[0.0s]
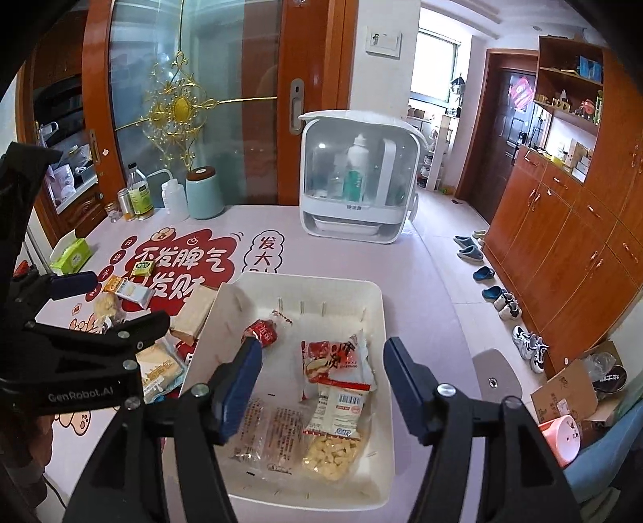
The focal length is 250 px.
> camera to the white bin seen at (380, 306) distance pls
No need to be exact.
around 0.34 metres
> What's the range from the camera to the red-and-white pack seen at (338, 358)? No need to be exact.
around 0.31 metres
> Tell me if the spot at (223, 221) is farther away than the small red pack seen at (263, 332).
yes
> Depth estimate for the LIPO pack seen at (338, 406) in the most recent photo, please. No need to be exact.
around 0.26 metres
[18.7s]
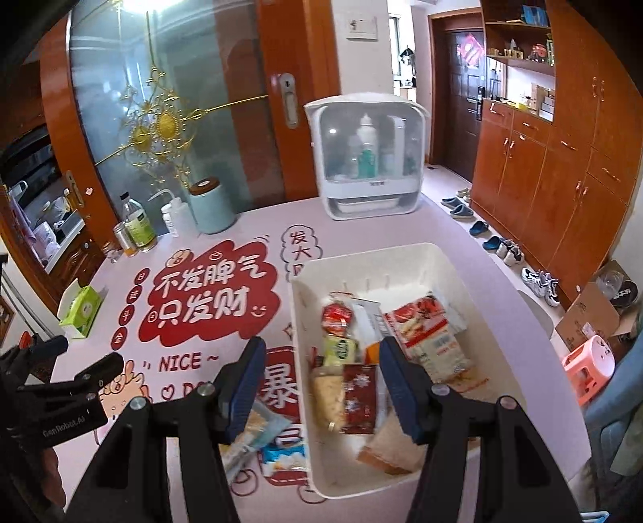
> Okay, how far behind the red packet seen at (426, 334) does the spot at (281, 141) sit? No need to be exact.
around 0.28 metres
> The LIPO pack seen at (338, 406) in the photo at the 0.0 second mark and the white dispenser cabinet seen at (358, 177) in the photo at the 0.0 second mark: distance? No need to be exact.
around 0.44 metres
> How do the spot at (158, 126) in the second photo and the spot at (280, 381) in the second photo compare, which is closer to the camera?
the spot at (280, 381) in the second photo
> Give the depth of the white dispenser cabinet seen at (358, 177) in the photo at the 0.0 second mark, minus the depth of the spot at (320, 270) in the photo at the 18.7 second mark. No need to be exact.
0.13 metres
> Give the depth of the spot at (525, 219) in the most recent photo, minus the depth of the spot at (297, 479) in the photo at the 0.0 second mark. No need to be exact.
1.05 metres
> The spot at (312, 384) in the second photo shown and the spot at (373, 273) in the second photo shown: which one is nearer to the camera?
the spot at (312, 384) in the second photo shown
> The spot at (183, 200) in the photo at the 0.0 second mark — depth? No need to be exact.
around 0.60 metres
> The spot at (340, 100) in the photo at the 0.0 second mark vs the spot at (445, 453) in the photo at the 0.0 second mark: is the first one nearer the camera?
no
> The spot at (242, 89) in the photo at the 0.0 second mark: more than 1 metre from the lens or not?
no
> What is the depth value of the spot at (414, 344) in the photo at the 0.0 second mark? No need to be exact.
around 0.38 metres
